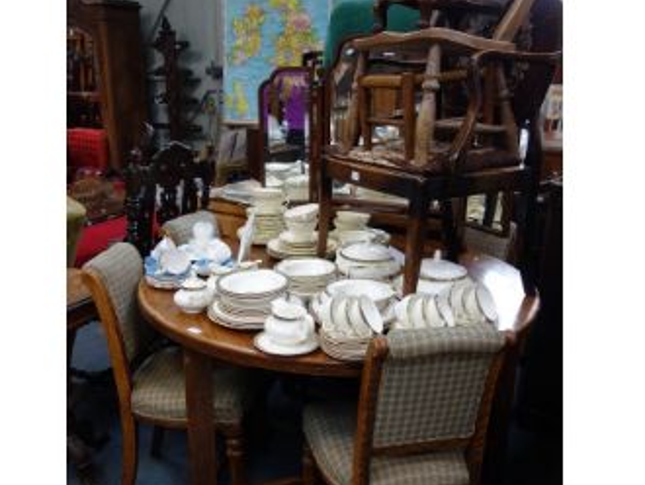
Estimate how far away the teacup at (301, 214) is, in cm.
214.0
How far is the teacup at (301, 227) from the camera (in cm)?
213.3
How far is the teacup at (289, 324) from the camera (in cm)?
147.9
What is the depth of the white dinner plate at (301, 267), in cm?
184.6
